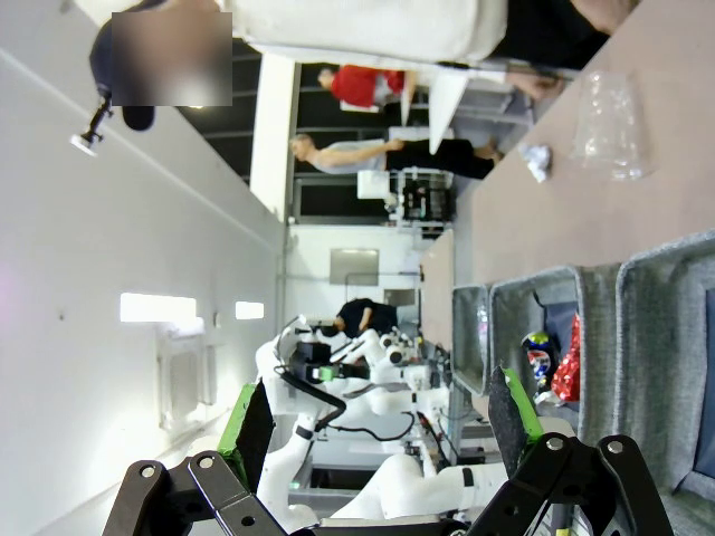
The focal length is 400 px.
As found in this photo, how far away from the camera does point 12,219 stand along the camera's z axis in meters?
1.313

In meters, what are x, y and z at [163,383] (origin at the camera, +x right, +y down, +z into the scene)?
(-1.360, 0.751, 2.622)

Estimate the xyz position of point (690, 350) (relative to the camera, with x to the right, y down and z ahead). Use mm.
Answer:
(294, 64, 269)

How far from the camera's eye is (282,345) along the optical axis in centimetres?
85.2

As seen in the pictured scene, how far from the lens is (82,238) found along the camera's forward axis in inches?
71.29

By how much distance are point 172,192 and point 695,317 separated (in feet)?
10.172

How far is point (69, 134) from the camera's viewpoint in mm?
1635

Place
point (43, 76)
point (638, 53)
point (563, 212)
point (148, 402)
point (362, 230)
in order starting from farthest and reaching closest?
point (362, 230)
point (148, 402)
point (43, 76)
point (563, 212)
point (638, 53)

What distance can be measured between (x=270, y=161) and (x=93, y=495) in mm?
5290

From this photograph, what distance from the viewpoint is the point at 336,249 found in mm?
5666

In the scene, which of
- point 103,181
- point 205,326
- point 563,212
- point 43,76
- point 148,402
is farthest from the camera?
point 205,326

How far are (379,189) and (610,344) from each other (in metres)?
5.050

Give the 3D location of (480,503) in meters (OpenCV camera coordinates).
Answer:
(0.301, 0.542, 0.850)

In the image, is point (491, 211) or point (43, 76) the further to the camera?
point (43, 76)

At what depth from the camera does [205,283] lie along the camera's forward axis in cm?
339.6

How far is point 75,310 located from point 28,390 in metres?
0.518

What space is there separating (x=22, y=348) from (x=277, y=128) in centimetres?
548.1

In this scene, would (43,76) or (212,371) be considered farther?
(212,371)

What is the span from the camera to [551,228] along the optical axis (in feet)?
2.011

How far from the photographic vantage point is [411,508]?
0.808 m

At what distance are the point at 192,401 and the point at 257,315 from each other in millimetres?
1852

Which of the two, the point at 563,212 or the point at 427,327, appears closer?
the point at 563,212

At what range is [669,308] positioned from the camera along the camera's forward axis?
29.0 centimetres
